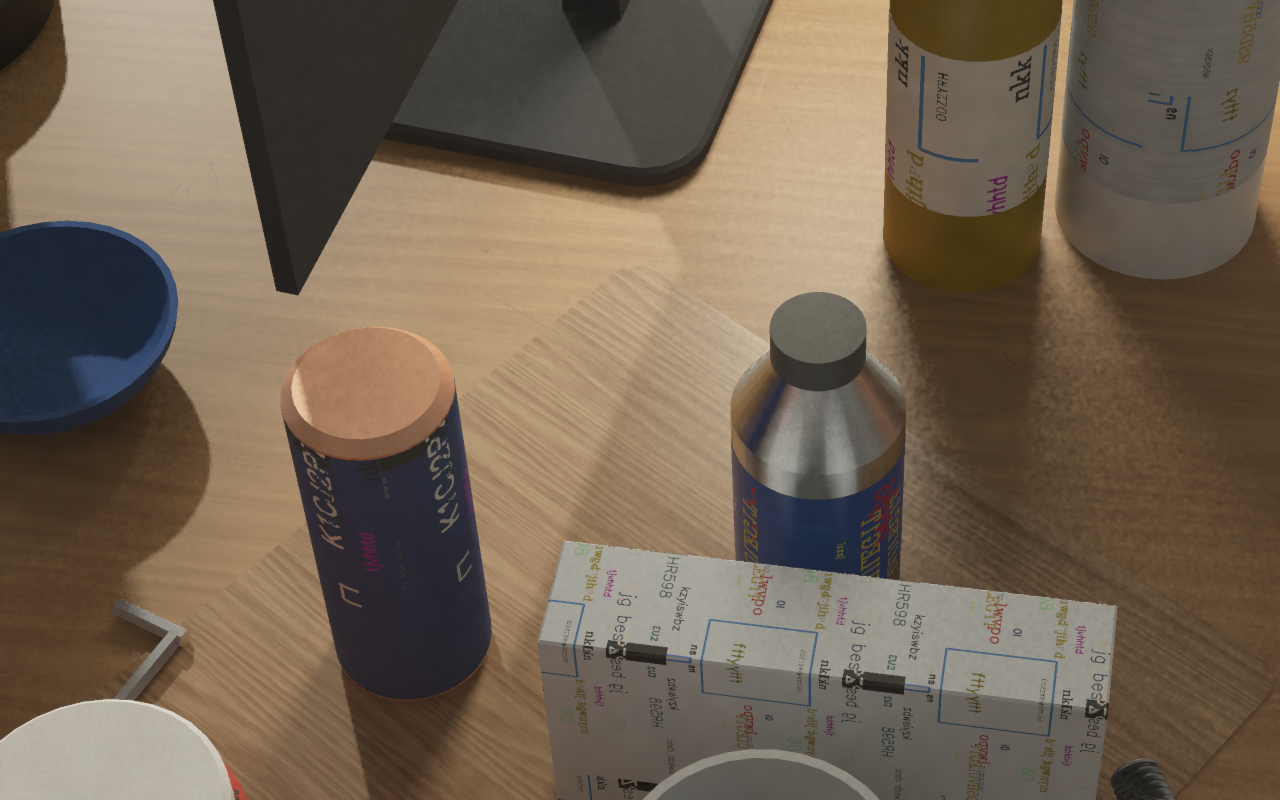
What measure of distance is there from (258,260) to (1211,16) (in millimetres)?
371

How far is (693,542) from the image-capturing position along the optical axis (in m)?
0.943

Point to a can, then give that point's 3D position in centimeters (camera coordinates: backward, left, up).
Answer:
(389,510), at (-82.4, 7.6, -3.4)

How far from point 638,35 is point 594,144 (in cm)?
6.5

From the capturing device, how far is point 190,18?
1140mm

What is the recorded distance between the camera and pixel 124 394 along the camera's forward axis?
0.967 meters

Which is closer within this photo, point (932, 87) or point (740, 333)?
point (932, 87)

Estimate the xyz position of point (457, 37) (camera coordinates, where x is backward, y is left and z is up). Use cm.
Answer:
(-110.8, 7.5, 14.8)

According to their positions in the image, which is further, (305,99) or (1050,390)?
(1050,390)

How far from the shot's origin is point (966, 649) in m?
0.797

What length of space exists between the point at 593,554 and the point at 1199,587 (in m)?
0.225

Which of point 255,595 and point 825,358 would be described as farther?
point 255,595

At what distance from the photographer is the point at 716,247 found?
40.83 inches

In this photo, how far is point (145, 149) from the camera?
108.8cm

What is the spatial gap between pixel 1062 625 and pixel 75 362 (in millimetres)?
402

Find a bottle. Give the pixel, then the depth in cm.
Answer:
[819,446], 84.6 cm

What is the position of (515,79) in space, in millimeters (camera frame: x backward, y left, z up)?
(-1090, 50, 129)

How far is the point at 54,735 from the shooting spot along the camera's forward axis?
0.748m

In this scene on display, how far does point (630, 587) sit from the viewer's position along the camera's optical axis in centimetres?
81.8
